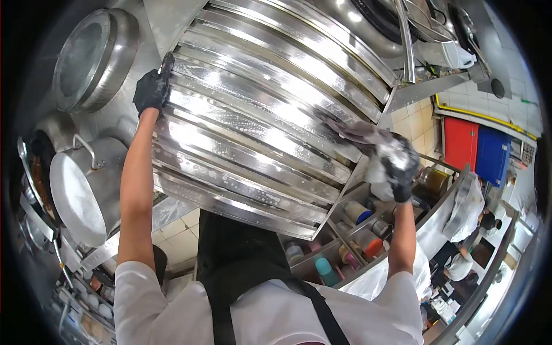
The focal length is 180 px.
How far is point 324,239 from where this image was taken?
1.61 meters

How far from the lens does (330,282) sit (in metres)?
0.89

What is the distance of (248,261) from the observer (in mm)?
469

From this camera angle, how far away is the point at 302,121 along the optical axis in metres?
0.43

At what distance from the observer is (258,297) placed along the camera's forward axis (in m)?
0.20

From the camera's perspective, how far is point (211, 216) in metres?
0.62

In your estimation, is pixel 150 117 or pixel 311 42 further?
pixel 311 42

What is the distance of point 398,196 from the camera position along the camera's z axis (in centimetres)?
31.9

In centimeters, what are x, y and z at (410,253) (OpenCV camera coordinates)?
(32.0, 18.5, 31.4)

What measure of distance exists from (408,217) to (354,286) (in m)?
0.60

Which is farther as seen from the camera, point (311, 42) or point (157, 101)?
point (311, 42)

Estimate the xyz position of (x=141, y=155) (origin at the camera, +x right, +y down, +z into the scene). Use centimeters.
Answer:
(-25.7, -4.1, 25.3)

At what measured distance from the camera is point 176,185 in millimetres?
412

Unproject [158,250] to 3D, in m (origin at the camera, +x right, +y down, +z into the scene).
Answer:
(-1.229, 0.742, 1.370)

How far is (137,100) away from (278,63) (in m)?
0.35

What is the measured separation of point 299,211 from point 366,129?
314mm

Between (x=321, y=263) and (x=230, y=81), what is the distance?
1097 millimetres

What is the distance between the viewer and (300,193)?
0.52 metres

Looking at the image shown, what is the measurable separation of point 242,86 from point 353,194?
1.41 metres

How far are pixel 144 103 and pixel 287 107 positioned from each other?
343 mm
